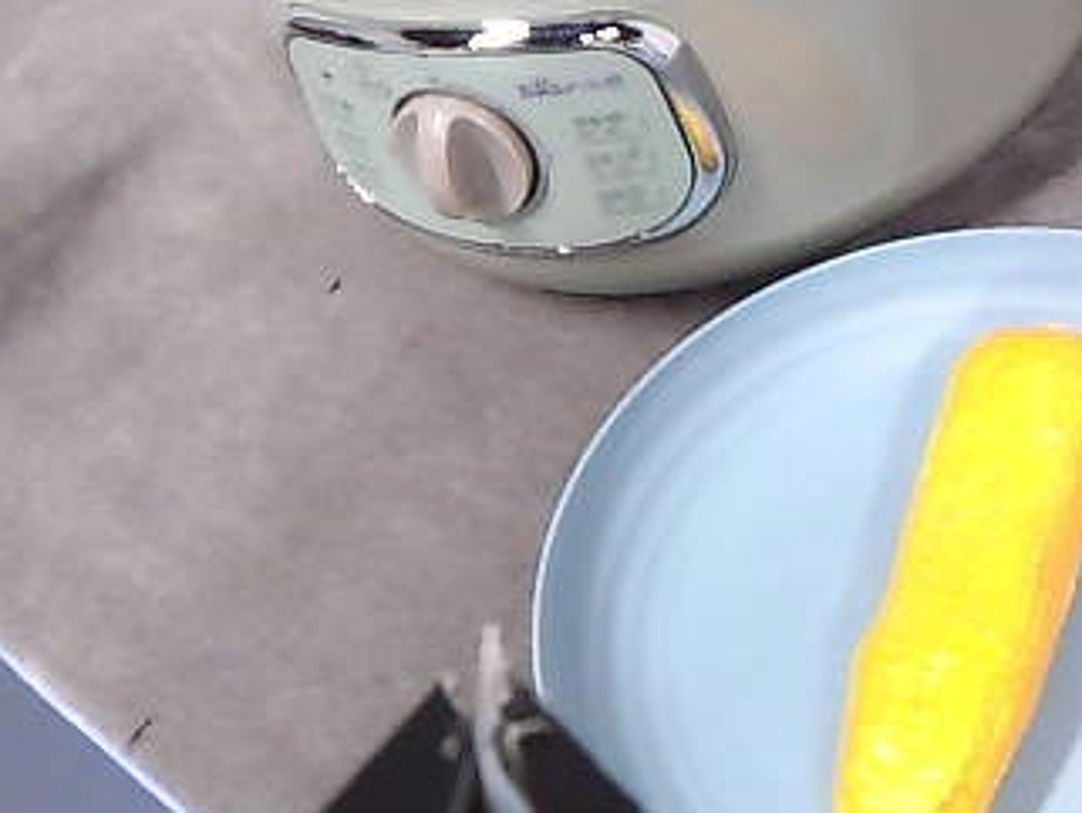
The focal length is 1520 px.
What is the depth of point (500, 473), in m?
0.428
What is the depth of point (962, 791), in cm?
30.5
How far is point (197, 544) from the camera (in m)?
0.451
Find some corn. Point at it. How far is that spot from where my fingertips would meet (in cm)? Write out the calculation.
Where the fingertips would meet: at (480, 716), depth ≈ 13.4 cm
Corn: at (1036, 426), depth ≈ 33.1 cm
Ahead = object depth - fingertip depth = 33.1 - 13.4 = 19.7 cm
Right of the fingertips ≈ 12.0 cm
Down from the fingertips ≈ -2.5 cm
Total distance = √(ahead² + right² + down²) = √(19.7² + 12.0² + (-2.5)²) = 23.2 cm
